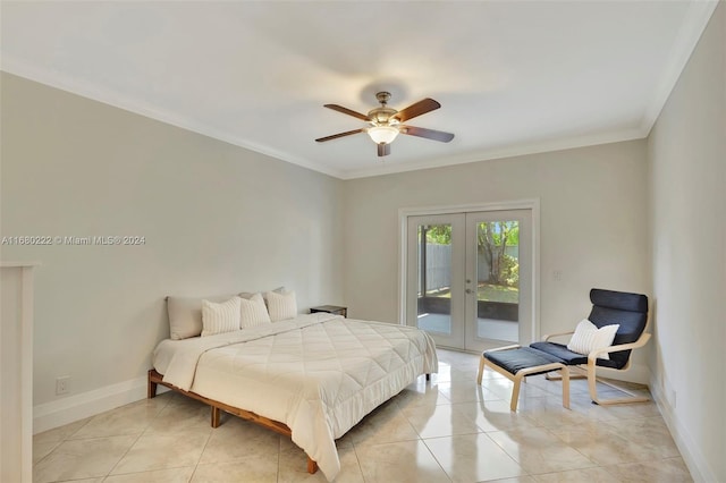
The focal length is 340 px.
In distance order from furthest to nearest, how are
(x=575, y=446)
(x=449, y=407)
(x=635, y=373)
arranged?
(x=635, y=373), (x=449, y=407), (x=575, y=446)

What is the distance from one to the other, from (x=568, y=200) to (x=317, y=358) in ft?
11.1

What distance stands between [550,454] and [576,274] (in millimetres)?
2279

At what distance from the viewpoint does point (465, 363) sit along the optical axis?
4.26 m

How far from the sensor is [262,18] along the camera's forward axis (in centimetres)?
196

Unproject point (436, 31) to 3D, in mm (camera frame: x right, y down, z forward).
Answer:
(436, -1254, 2055)

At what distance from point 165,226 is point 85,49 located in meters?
1.55

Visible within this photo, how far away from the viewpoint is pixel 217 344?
291 centimetres

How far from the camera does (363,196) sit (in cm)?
561

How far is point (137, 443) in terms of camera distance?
95.2 inches

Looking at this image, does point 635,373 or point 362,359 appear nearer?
point 362,359

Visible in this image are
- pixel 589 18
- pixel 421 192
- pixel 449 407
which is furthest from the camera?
pixel 421 192

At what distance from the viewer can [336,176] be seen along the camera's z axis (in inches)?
221

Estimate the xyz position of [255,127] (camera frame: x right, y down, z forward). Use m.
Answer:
(-1.15, -1.22, 3.69)

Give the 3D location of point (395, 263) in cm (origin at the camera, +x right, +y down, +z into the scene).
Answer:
(50, 34, 529)

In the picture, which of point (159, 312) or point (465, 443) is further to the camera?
point (159, 312)

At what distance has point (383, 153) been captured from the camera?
10.7 ft

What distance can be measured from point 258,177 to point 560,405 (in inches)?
158

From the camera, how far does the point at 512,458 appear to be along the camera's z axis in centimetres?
227

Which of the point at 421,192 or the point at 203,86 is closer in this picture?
the point at 203,86

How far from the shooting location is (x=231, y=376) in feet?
8.20

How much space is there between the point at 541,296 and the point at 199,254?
3.95 m

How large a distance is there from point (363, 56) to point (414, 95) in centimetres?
72
